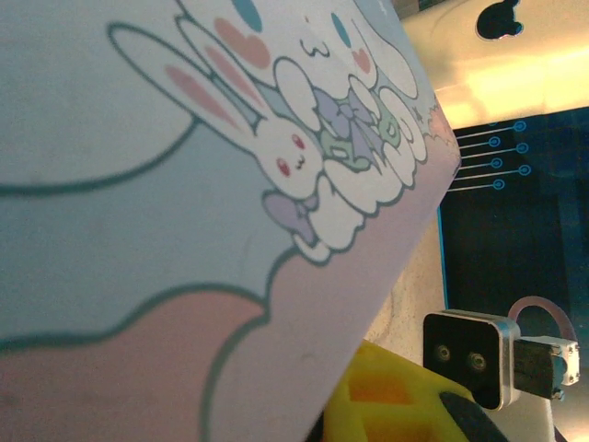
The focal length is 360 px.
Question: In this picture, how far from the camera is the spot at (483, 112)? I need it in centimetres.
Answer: I'd estimate 41.3 centimetres.

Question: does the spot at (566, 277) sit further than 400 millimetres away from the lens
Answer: Yes.

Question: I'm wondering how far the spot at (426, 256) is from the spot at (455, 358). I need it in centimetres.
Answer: Around 33.2 centimetres.

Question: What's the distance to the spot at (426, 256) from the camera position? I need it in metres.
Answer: Somewhere near 0.497 metres.

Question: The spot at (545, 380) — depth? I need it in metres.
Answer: I'd estimate 0.159 metres.

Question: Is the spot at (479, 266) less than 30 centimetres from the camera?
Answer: No.

